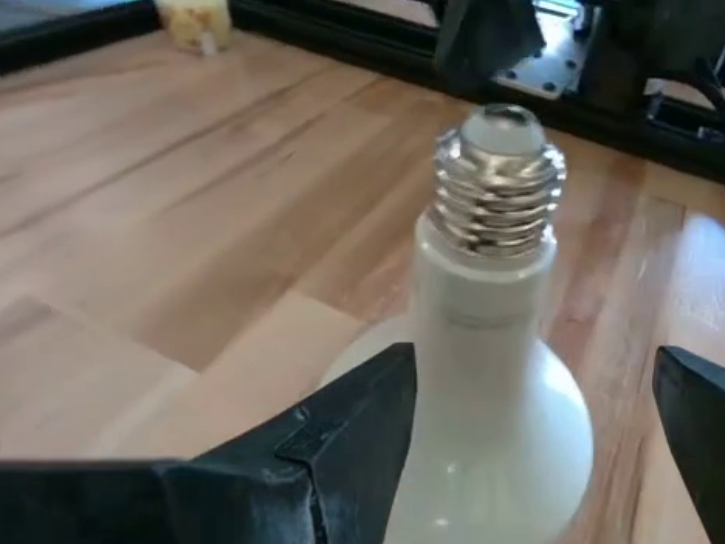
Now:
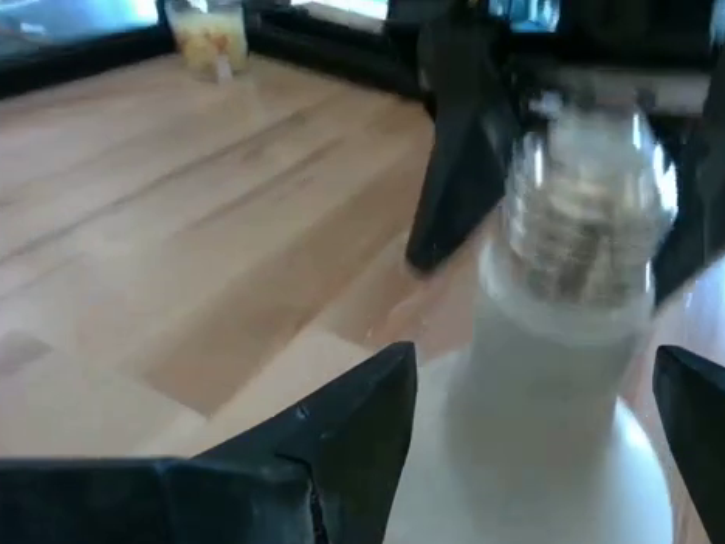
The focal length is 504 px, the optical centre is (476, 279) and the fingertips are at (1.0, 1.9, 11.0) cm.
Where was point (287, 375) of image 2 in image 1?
[271, 336]
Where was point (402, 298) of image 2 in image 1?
[375, 267]
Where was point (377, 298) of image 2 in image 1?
[352, 266]
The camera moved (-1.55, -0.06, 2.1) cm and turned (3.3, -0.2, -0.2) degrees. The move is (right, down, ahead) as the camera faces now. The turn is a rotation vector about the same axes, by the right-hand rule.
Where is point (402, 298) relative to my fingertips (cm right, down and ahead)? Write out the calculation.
In image 1: (375, 267)
Lens distortion: small
With the camera's turn undone = (375, 267) rotated by (-3.3, 0.2, 0.2) degrees = (377, 296)
Parallax in x = 377 - 402 = -25 px
Pixels from centre = 377 - 476 = -99 px
Depth = (focal length * move right - pixels from centre * move ahead) / parallax = (504 * (-1.55) - (-99) * 2.1) / (-25) = (-781.2 - (-207.9)) / (-25) = -573.3 / (-25) = 22.9 cm
Right of the camera = (x - centre x) * depth / focal length = (402 - 476) * 22.9 / 504 = -3.4 cm
Down from the camera = (y - centre y) * depth / focal length = (298 - 279) * 22.9 / 504 = 0.9 cm
Offset = (right, down, depth) - fingertips = (-3.4, 0.9, 22.9) - (1.0, 1.9, 11.0) = (-4.4, -1.0, 11.9) cm
Between the fingers? no
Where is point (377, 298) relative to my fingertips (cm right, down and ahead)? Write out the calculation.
In image 1: (352, 266)
Lens distortion: small
With the camera's turn undone = (352, 266) rotated by (-3.3, 0.2, 0.2) degrees = (354, 295)
Parallax in x = 354 - 377 = -23 px
Pixels from centre = 354 - 476 = -122 px
Depth = (focal length * move right - pixels from centre * move ahead) / parallax = (504 * (-1.55) - (-122) * 2.1) / (-23) = (-781.2 - (-256.2)) / (-23) = -525 / (-23) = 22.8 cm
Right of the camera = (x - centre x) * depth / focal length = (377 - 476) * 22.8 / 504 = -4.5 cm
Down from the camera = (y - centre y) * depth / focal length = (298 - 279) * 22.8 / 504 = 0.9 cm
Offset = (right, down, depth) - fingertips = (-4.5, 0.9, 22.8) - (1.0, 1.9, 11.0) = (-5.5, -1.0, 11.8) cm
Between the fingers? no
